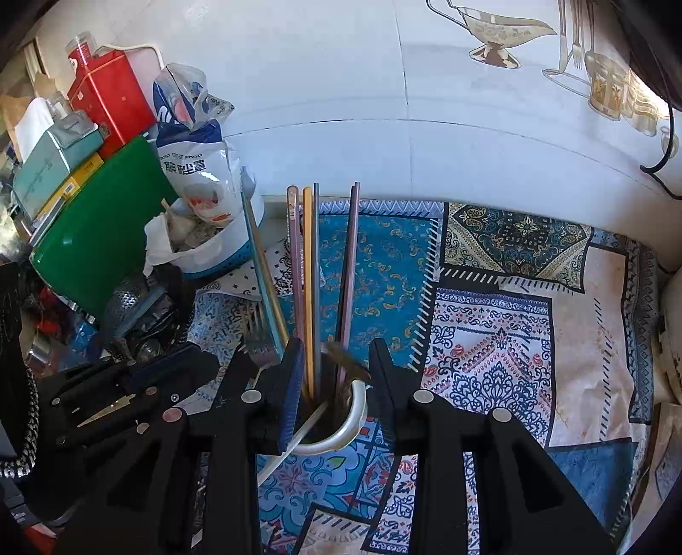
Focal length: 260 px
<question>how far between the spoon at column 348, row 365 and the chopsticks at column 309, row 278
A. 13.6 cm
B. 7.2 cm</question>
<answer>B. 7.2 cm</answer>
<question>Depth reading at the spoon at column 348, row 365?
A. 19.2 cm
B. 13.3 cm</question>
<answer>A. 19.2 cm</answer>
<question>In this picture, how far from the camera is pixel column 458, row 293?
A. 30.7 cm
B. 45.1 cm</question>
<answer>A. 30.7 cm</answer>
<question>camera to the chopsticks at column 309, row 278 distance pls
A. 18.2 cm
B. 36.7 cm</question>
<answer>A. 18.2 cm</answer>
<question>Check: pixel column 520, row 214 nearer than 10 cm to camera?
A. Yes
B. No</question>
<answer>B. No</answer>
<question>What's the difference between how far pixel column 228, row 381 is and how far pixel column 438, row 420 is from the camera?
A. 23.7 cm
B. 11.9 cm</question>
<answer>A. 23.7 cm</answer>
